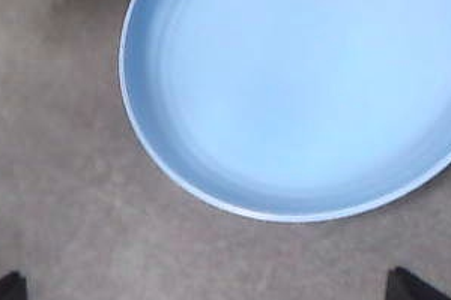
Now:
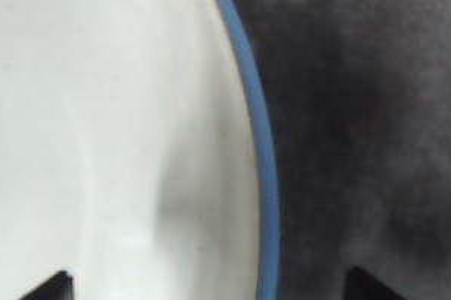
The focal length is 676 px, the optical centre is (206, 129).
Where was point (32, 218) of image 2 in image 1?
[369, 64]
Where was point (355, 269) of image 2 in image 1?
on the gripper
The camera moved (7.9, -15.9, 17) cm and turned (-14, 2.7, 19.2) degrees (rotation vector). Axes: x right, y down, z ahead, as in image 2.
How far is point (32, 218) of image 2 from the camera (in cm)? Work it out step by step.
Same point in image 1: (369, 64)
Lens distortion: small
With the camera's turn undone = (369, 64) rotated by (14, -2.7, -19.2) degrees = (285, -155)
Shift in y = -155 - 218 = -373 px
Pixels from centre = -155 - 129 = -284 px
Depth = (focal length × move down - pixels from centre × move ahead) / shift = (676 × (-15.9) - (-284) × 17) / (-373) = (-10748.4 - (-4828)) / (-373) = -5920.4 / (-373) = 15.9 cm
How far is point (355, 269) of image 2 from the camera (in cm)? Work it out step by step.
Same point in image 1: it moves with the camera, so can't triangulate
Depth ≈ 12.4 cm
